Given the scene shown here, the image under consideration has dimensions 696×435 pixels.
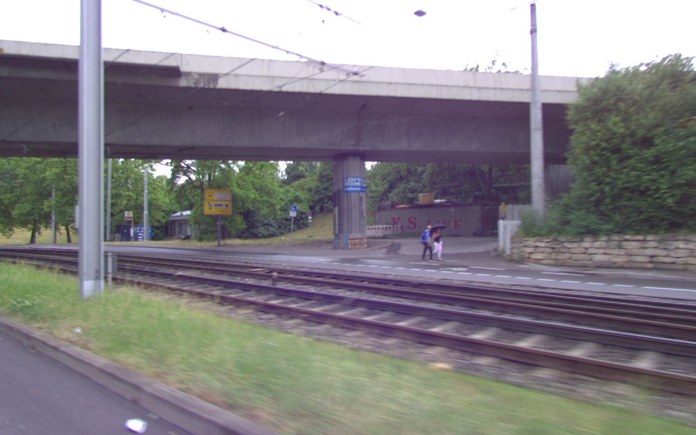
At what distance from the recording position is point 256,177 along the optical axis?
51.5 m

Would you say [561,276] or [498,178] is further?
[498,178]

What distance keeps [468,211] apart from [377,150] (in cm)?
1248

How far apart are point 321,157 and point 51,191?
4515cm

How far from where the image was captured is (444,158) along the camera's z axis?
109 ft

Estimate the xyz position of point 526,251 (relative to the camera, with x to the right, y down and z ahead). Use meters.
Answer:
(7.95, 1.49, 20.10)

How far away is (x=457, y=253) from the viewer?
27694 millimetres

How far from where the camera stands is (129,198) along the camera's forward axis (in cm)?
5601

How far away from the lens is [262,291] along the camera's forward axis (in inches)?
405

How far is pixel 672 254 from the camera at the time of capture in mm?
16265

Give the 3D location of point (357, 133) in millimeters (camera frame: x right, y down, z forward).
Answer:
(648, -5262, 29159)

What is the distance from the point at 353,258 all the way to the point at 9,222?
7087 centimetres

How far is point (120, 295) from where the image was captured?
31.9 ft

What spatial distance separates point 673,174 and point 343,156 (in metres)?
19.0

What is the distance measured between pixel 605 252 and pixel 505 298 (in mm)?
10796

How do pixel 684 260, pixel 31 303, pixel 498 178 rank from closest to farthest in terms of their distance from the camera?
pixel 31 303
pixel 684 260
pixel 498 178

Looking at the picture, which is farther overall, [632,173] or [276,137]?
[276,137]

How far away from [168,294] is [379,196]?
50.9m

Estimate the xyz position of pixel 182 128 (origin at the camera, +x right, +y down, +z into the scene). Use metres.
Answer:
(-9.82, -5.12, 26.91)

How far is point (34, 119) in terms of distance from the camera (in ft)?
82.0

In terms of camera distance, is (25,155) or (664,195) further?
(25,155)

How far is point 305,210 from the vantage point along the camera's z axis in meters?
61.3

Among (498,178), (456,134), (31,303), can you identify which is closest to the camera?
(31,303)
